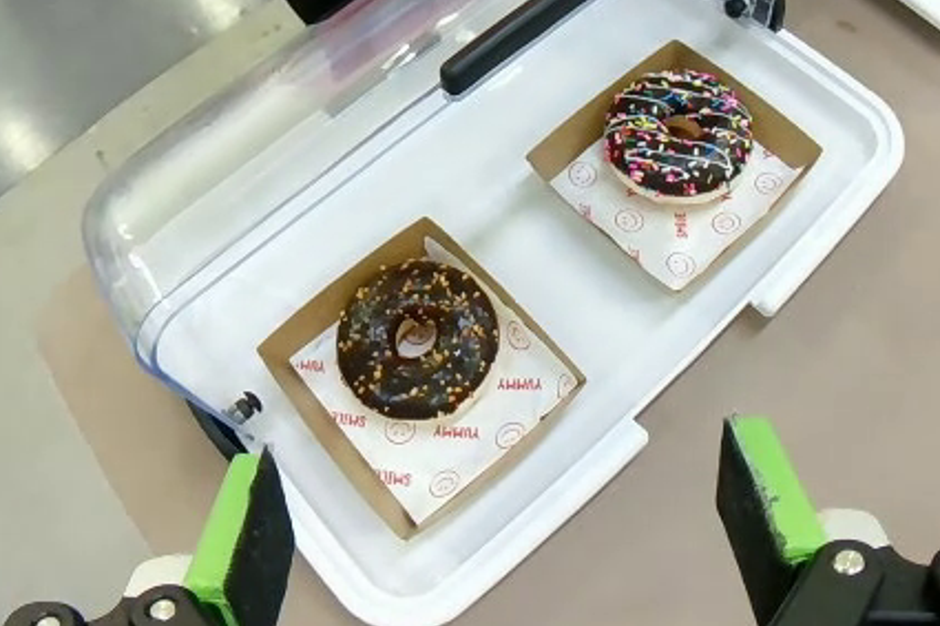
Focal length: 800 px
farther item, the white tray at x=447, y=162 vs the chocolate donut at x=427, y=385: white tray
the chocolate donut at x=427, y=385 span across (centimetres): 8.9
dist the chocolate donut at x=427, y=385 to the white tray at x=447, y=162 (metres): 0.163
